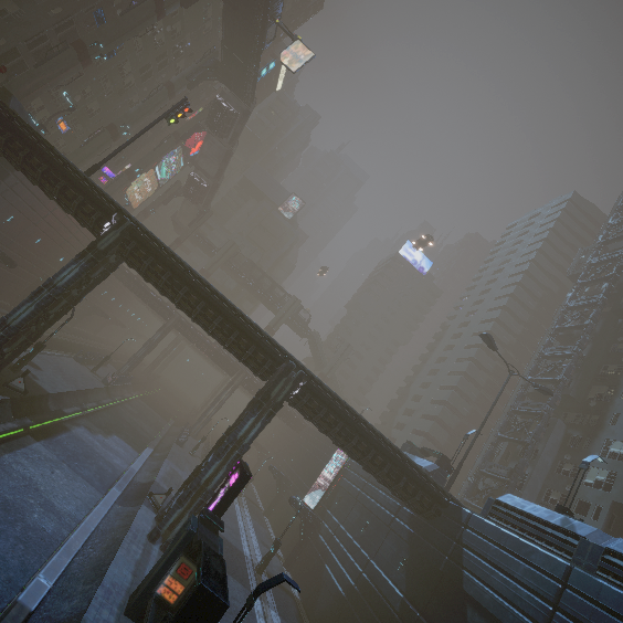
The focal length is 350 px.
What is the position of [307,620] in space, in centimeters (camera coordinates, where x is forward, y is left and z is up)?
(2565, 35, -2180)

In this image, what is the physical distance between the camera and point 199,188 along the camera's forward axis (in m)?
58.8

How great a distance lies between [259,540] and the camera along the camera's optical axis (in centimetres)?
3314

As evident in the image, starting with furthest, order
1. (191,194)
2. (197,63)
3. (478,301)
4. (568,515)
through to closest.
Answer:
(478,301) > (191,194) > (197,63) > (568,515)

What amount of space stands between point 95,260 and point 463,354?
5934 centimetres

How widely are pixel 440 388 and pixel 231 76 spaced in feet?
187

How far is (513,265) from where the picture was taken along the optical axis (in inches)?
2833

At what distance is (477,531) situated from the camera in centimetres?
2017

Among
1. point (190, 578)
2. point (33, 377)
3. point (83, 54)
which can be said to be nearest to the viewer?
point (190, 578)

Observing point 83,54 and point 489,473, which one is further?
point 489,473

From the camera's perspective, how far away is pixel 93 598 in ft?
41.2

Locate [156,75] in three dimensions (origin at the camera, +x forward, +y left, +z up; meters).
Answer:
(48.39, 22.08, 33.44)

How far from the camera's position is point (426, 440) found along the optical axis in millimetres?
55347

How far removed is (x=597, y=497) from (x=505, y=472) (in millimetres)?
7957

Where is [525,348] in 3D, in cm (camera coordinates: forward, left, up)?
(6505, -3821, -655)

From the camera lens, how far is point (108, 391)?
4113 cm

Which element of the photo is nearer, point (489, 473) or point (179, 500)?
point (179, 500)

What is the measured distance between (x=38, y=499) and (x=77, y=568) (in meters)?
4.22

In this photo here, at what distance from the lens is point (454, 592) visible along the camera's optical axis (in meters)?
19.0

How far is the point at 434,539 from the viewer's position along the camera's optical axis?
2202cm

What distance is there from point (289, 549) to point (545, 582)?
2506 centimetres

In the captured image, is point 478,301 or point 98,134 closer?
point 98,134

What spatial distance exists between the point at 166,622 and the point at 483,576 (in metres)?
15.5
